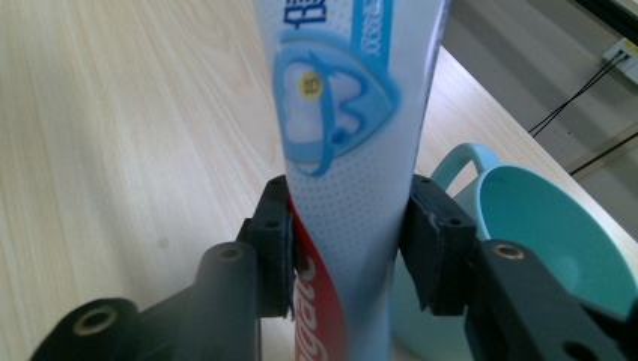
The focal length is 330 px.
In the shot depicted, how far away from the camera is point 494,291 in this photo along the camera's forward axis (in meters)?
0.061

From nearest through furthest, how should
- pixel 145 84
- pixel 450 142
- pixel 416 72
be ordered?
pixel 416 72
pixel 145 84
pixel 450 142

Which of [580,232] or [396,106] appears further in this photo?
[580,232]

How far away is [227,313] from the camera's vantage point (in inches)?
2.11

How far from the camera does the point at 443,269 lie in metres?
0.073

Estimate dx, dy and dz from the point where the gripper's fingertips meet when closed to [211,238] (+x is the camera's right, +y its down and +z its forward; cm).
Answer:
(-7.3, 2.8, 8.2)

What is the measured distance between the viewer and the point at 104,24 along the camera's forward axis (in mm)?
274

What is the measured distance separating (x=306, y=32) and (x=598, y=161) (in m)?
1.627

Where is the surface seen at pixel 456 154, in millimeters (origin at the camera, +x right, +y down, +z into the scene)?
(85, -16, 201)

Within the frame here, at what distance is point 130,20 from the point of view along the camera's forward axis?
289 mm

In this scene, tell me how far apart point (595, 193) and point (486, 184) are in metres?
1.521

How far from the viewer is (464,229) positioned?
0.071 m

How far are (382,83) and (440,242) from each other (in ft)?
0.120

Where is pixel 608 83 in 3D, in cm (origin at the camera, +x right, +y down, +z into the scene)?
(104.6, -34.9, 117.2)

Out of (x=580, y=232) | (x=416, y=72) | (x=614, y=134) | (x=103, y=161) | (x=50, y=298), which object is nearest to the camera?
(x=416, y=72)

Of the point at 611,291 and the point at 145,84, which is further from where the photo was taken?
the point at 145,84

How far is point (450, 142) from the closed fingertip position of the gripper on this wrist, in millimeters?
279

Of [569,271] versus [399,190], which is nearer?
[399,190]

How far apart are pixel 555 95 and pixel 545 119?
100 mm

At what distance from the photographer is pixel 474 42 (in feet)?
5.100

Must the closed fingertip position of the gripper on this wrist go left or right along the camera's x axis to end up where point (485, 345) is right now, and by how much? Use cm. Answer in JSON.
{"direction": "right", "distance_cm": 2.5}

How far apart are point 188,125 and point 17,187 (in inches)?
4.07

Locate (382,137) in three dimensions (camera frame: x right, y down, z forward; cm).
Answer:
(1.4, -0.9, 7.0)

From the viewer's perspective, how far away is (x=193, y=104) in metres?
0.255

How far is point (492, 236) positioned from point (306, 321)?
15.2 cm

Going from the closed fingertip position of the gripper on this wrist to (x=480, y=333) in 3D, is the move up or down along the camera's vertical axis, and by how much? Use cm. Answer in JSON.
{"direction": "down", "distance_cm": 2.6}

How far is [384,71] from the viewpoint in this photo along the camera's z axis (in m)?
0.064
